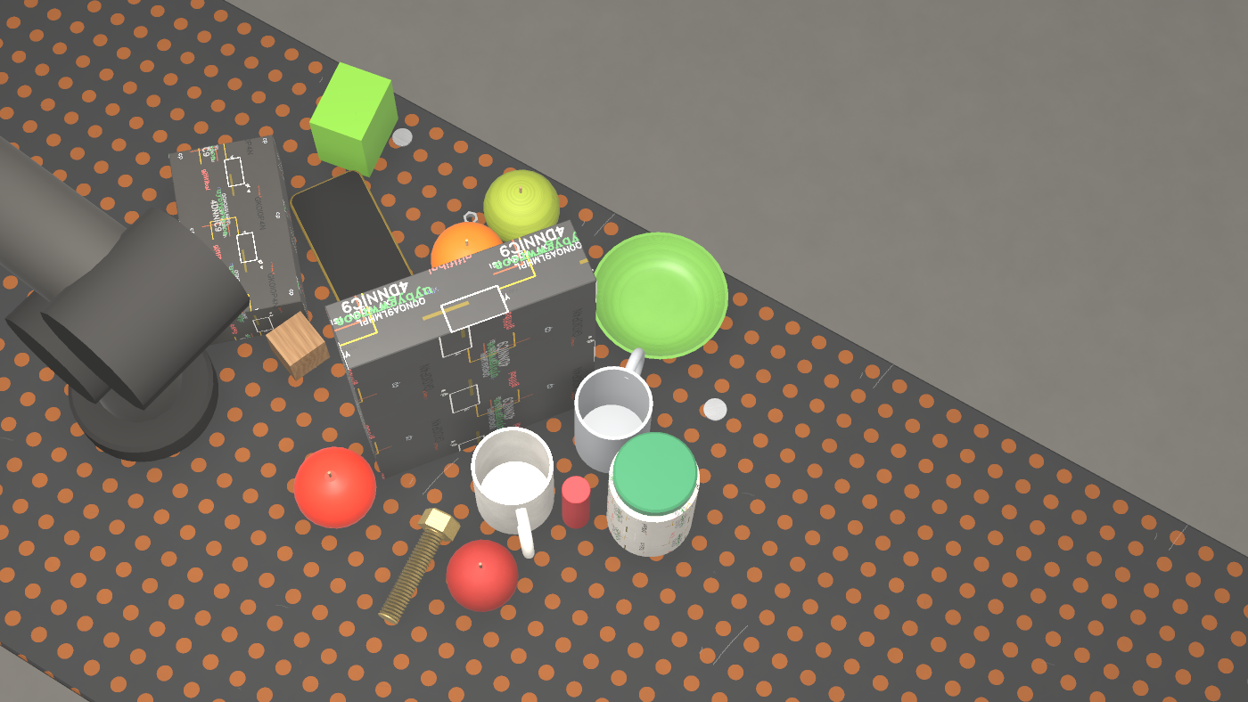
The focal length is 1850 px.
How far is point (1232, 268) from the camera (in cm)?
263.7
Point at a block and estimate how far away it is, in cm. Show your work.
Position in the image: (298, 346)
Opposite edges: (282, 323), (313, 367)
Apparent size = √((313 - 282)² + (367 - 323)²) = 54 px
Real size ≈ 5.0 cm
Distance from the camera = focal length · real size / apparent size = 1850 · 5.0 / 54 = 171.3 cm
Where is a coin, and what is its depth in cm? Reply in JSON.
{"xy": [402, 137], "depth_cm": 183.5}
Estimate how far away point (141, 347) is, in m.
1.30
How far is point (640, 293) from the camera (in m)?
1.78
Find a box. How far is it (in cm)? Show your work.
Position in the image: (469, 346)
Opposite edges: (352, 393), (596, 307)
Apparent size = √((596 - 352)² + (393 - 307)²) = 259 px
Real size ≈ 21.1 cm
Distance from the camera = focal length · real size / apparent size = 1850 · 21.1 / 259 = 150.7 cm
